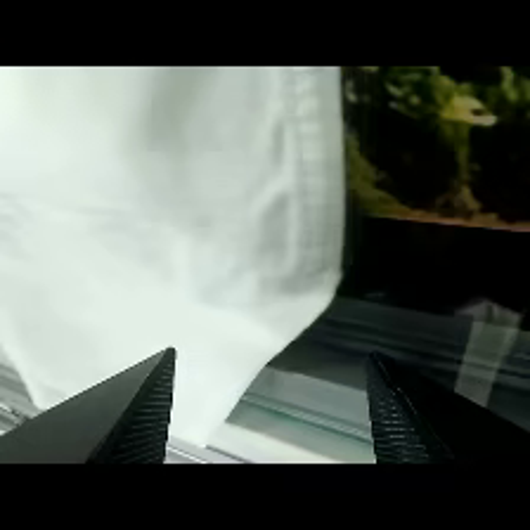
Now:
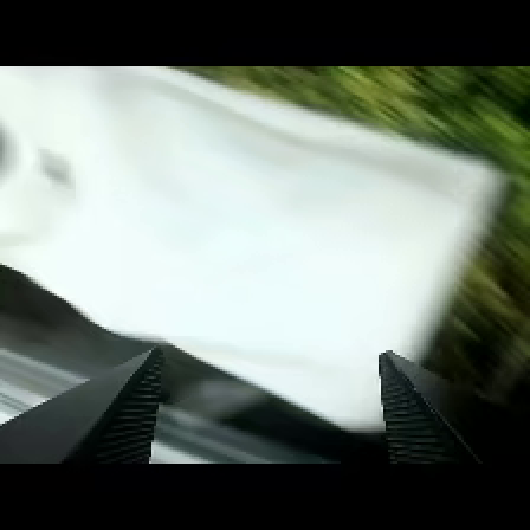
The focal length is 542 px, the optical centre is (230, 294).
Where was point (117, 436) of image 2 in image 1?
on the gripper
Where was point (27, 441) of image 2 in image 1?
on the gripper
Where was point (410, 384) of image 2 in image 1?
on the gripper
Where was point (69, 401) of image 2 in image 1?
on the gripper
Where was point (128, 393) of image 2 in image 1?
on the gripper
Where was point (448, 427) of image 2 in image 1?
on the gripper
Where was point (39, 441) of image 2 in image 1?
on the gripper
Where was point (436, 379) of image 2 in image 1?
on the gripper
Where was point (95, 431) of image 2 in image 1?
on the gripper
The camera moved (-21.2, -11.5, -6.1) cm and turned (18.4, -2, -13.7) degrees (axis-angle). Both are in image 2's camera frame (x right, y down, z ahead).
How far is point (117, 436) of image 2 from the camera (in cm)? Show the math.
Same point in image 1: it moves with the camera, so can't triangulate
Estimated depth ≈ 13.5 cm
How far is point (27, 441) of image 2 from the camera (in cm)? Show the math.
Same point in image 1: it moves with the camera, so can't triangulate
Estimated depth ≈ 11.2 cm
